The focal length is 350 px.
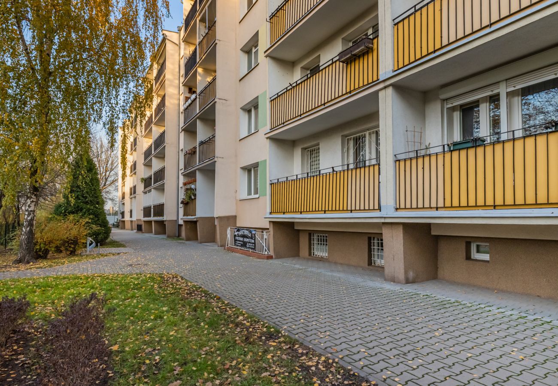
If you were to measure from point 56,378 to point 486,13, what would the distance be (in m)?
7.93

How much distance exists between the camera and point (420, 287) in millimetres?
7191

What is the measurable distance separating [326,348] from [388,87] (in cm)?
604

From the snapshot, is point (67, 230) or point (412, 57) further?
point (67, 230)

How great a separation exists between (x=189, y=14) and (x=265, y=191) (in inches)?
661

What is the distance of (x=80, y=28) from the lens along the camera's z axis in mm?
11570

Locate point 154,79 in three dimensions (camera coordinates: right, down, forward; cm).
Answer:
(-1168, -1063, 3247)

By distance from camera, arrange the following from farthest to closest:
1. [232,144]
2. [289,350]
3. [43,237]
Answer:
[232,144]
[43,237]
[289,350]

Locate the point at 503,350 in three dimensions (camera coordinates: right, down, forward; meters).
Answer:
(2.62, 1.84, 4.03)

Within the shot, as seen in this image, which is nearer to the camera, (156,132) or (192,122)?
(192,122)

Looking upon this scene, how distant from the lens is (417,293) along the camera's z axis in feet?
22.1

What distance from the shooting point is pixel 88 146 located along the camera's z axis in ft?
42.1

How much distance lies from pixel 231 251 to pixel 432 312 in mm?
10166

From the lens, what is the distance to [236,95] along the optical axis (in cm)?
1680

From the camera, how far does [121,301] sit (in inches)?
263

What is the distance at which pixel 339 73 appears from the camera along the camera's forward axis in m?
9.59

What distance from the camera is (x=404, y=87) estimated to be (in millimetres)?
8016

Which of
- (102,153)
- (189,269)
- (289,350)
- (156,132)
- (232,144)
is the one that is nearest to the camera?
(289,350)

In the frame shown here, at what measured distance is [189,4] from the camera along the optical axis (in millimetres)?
26328

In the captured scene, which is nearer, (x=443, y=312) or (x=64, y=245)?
(x=443, y=312)

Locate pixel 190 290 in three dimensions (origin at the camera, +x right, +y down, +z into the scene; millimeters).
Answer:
(-1959, 2148, 7633)

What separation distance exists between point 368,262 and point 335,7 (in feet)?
24.2

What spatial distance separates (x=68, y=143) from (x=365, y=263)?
10636 millimetres
